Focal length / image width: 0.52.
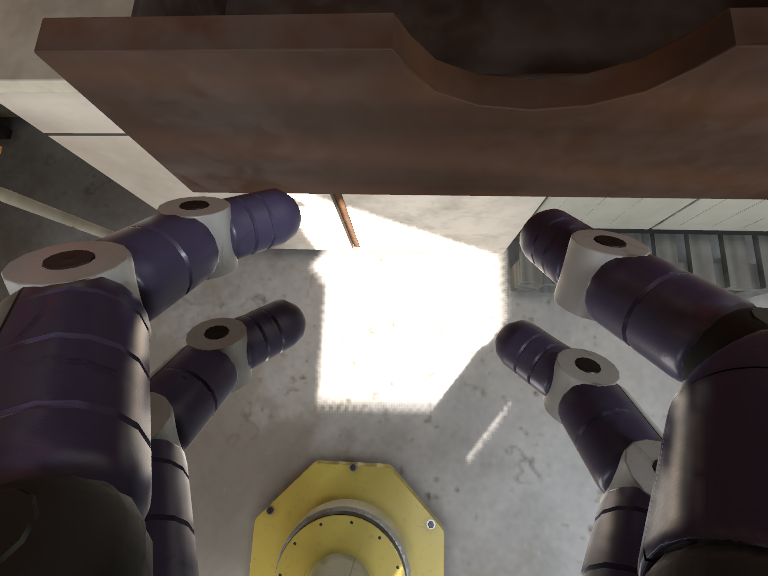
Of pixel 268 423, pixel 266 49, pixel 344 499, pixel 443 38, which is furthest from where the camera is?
pixel 268 423

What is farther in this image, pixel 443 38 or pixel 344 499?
pixel 344 499

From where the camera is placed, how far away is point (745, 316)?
0.10 m

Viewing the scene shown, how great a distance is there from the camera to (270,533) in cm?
120.1

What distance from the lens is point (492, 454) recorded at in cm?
125.9

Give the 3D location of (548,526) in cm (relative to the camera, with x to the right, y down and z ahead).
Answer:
(48.7, 70.6, 120.7)

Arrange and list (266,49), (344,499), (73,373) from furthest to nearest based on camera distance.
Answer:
(344,499) > (266,49) > (73,373)

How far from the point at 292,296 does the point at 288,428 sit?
43.2 cm

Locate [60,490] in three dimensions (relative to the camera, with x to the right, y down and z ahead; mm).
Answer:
(-42, 27, 53)

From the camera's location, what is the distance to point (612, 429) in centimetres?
14.7

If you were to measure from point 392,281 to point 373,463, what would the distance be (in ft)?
1.92

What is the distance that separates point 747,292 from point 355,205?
123.0 centimetres

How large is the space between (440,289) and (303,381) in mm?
548

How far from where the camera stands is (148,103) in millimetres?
201

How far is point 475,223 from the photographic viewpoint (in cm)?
110.4

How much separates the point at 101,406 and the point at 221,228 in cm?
9.7

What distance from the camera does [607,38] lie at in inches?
11.81

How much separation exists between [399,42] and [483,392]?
1.25m

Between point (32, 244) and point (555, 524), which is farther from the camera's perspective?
point (32, 244)

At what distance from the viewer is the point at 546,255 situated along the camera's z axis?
6.39 inches

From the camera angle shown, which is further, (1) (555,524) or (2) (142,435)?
(1) (555,524)

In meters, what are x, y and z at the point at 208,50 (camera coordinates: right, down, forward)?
(-0.072, -0.097, 0.167)

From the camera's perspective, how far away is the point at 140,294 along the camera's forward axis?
119 millimetres
